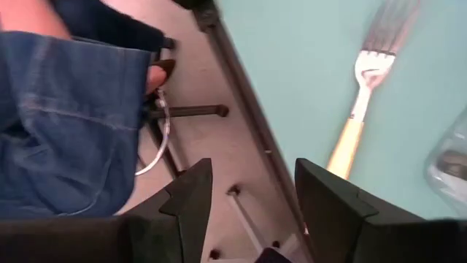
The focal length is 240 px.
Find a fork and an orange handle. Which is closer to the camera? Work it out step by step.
Fork: at (395, 17), depth: about 18.1 cm
Orange handle: at (339, 165), depth: about 20.9 cm
Compare the depths: 18.1 < 20.9
Closer to the camera: fork
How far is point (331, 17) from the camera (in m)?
0.192
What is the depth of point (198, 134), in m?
1.047
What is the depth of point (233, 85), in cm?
22.6
